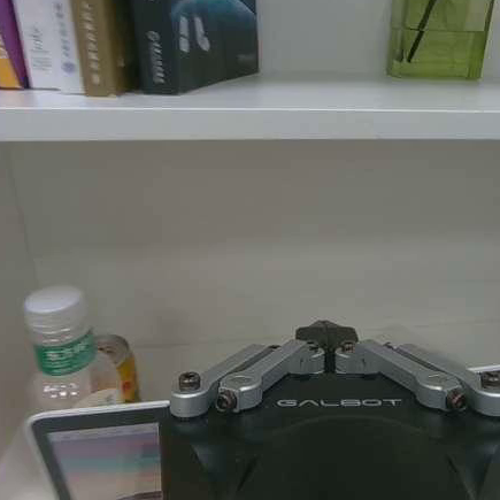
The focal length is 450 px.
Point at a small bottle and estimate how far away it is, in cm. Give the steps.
Pixel: (441, 14)
Edge pixels: (392, 9), (489, 17)
Size in the image = √((489 − 392)² + (17 − 9)²) = 97 px
Actual size ≈ 9.6 cm
Distance = focal length × actual size / size in the image = 450 × 9.6 / 97 = 44.5 cm
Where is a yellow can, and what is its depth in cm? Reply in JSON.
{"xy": [112, 345], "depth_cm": 45.3}
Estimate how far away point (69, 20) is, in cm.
26.2
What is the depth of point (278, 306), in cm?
59.3
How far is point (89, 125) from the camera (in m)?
0.24
